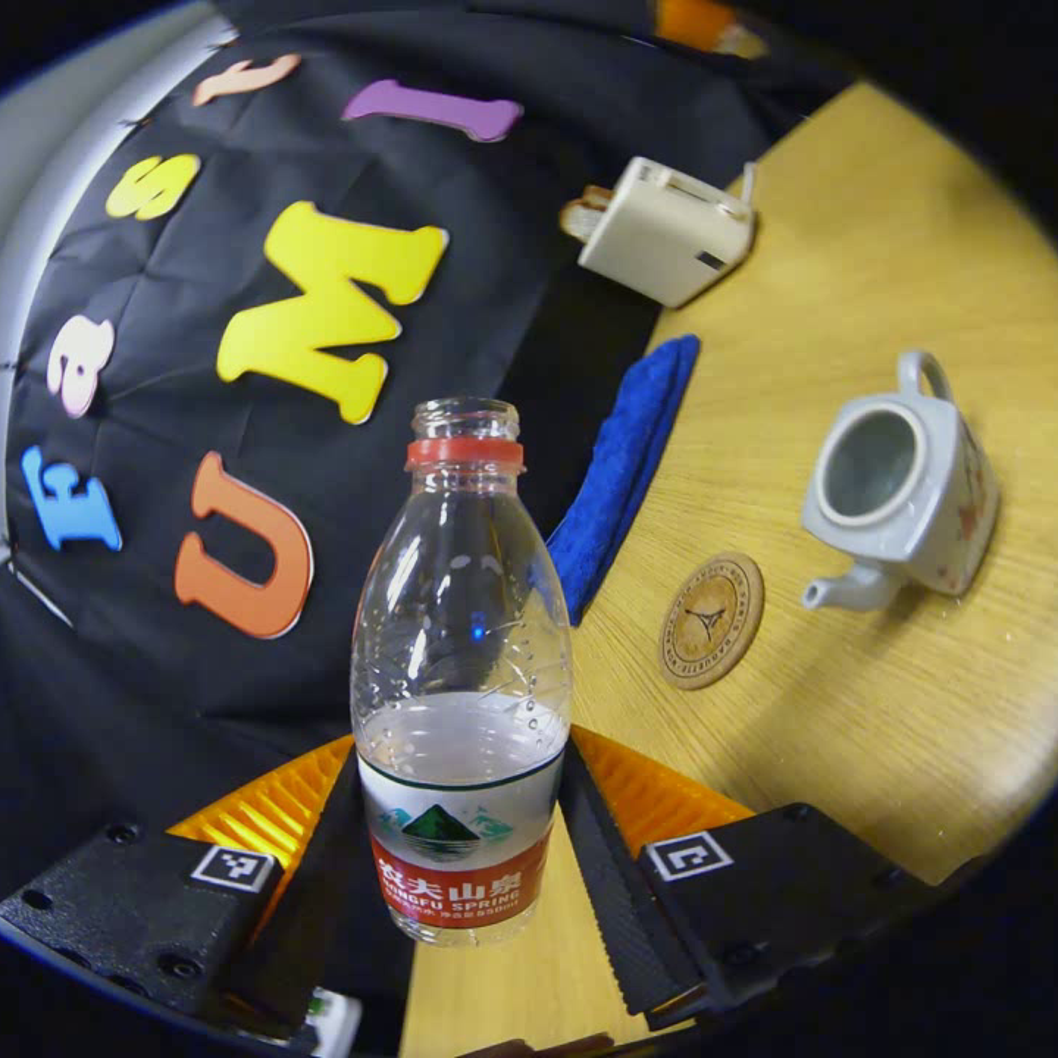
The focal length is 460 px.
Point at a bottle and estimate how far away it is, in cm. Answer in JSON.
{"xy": [462, 661], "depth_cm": 9.4}
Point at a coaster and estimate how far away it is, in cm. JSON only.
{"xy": [710, 620], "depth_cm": 25.1}
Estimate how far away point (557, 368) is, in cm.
56.9
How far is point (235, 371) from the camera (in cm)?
61.1
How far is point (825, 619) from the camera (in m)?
0.165
